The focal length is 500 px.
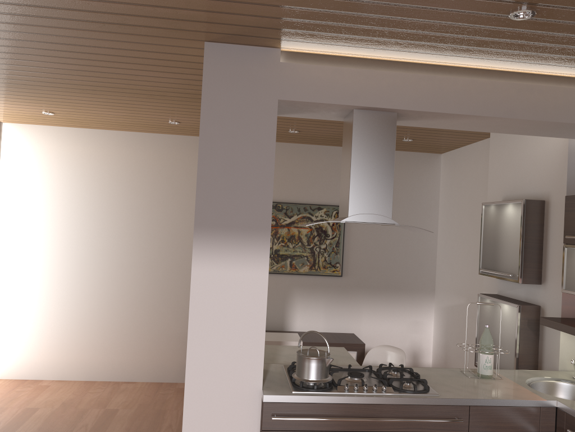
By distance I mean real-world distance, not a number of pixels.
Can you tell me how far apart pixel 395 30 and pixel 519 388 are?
211 cm

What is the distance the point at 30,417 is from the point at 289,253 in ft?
9.48

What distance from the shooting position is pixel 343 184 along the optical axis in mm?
2888

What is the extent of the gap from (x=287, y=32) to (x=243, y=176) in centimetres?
74

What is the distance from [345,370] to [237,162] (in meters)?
1.42

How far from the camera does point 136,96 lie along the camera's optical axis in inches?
151

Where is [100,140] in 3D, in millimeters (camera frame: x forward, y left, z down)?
(5384, 2025, -811)

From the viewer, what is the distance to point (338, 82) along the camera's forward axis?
267 cm

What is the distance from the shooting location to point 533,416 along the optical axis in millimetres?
2673

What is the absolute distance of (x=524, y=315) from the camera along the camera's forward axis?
352 centimetres

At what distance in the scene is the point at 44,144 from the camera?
17.5 feet

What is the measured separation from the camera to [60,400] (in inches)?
187

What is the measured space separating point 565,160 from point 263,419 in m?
2.58

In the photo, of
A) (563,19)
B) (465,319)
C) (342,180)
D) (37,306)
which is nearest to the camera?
(563,19)

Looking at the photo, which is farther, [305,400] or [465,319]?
[465,319]

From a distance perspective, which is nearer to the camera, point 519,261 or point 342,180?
point 342,180

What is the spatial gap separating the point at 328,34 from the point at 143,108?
2.32 metres

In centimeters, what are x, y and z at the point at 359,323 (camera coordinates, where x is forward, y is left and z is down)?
(565, -81, 121)

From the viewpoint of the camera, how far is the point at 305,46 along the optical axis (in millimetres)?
2593

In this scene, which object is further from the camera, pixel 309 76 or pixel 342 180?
pixel 342 180

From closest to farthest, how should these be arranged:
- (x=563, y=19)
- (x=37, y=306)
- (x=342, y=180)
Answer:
1. (x=563, y=19)
2. (x=342, y=180)
3. (x=37, y=306)

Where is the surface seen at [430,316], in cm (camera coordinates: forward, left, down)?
(574, -165, 116)

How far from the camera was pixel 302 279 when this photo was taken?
559 cm
